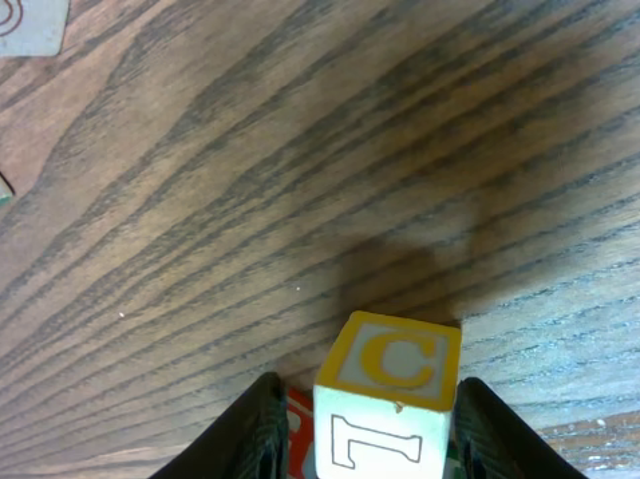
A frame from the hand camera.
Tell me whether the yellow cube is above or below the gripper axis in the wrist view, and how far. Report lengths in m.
0.006 m up
